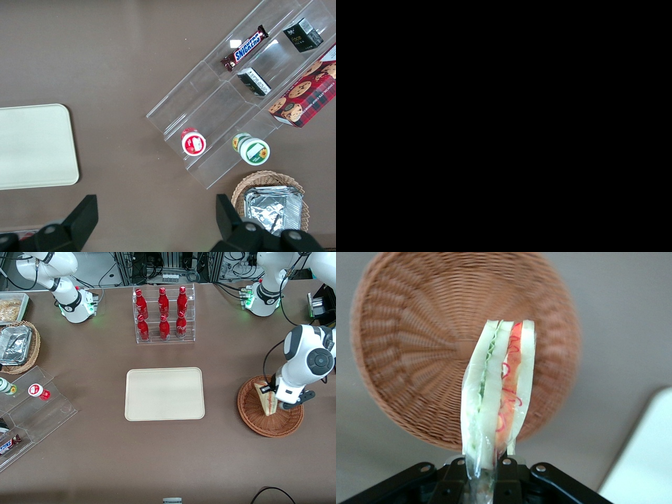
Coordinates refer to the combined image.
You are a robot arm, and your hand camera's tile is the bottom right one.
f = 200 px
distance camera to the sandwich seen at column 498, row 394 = 137 mm
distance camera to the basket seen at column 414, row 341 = 304 mm
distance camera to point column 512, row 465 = 114 mm
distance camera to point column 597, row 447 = 349 mm
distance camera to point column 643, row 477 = 360 mm
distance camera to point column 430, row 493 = 105 mm
